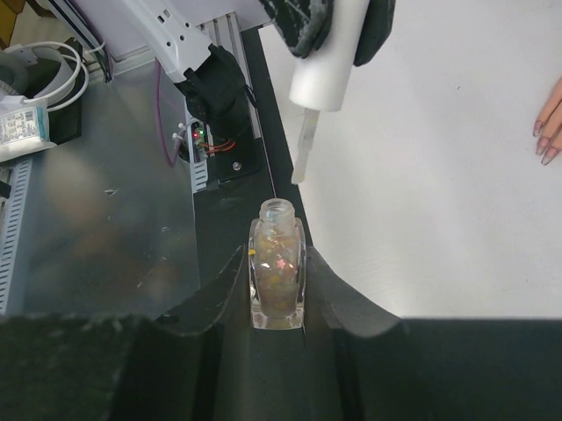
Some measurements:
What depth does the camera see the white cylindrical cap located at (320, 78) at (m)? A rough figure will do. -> 0.09 metres
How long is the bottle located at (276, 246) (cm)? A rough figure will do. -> 5 centimetres
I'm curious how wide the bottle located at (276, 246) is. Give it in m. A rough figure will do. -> 0.02 metres
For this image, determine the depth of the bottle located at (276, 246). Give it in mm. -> 119 millimetres
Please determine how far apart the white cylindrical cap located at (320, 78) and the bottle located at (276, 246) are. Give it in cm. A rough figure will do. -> 6 centimetres
